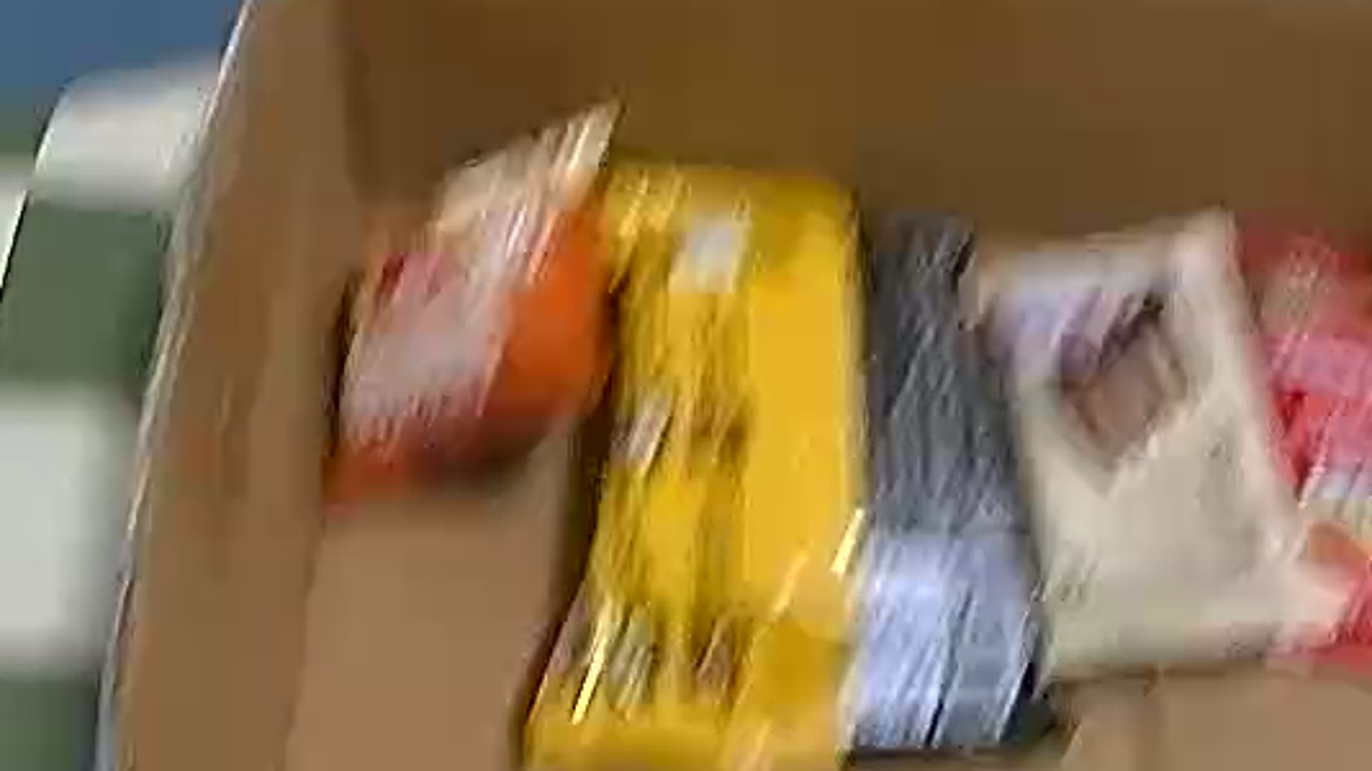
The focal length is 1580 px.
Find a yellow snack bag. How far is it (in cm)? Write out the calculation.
Location: (707, 651)
Opposite edges: (601, 470), (863, 489)
Span in the image = √((863 − 601)² + (489 − 470)²) = 263 px
Real span ≈ 5.8 cm
Distance from the camera = focal length × real span ÷ span in the image = 1580 × 5.8 ÷ 263 = 34.8 cm
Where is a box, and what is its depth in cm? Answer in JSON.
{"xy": [322, 674], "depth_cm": 35.1}
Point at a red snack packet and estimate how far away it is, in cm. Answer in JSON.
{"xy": [1334, 337], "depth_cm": 39.5}
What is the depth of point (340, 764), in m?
0.339
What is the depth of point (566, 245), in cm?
36.7
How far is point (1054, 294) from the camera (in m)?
0.386
